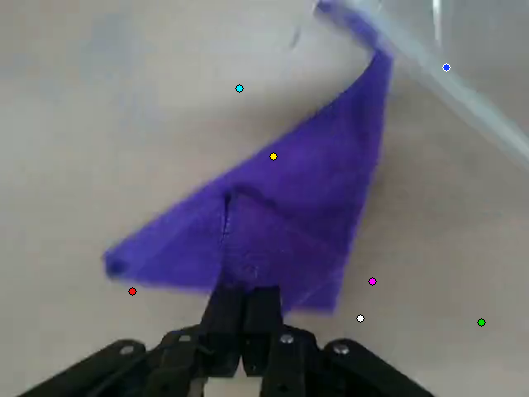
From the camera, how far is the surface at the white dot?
About 28.2 cm
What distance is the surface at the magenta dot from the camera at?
About 26.6 cm
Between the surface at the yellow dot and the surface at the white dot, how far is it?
About 16.4 cm
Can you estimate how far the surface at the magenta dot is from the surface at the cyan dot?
About 18.5 cm
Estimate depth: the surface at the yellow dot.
About 23.8 cm
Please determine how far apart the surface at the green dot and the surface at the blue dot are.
About 21.1 cm
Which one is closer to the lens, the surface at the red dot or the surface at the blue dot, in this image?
The surface at the blue dot
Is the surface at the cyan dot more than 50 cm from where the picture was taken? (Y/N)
N
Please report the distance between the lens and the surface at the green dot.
About 27.0 cm
